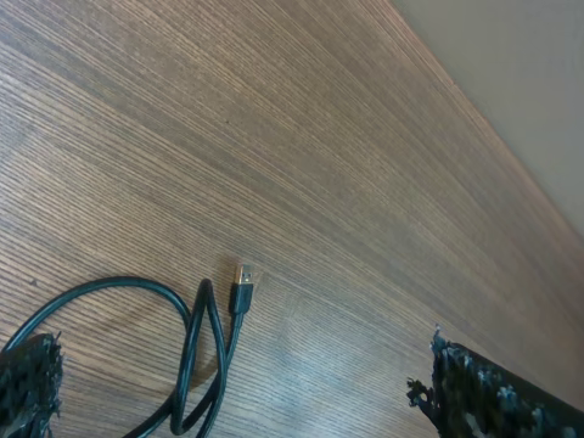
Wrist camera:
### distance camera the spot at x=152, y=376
about 0.221 meters

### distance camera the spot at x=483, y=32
about 0.379 meters

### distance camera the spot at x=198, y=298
about 0.241 meters

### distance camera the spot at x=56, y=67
about 0.201 meters

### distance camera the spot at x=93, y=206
about 0.207 meters

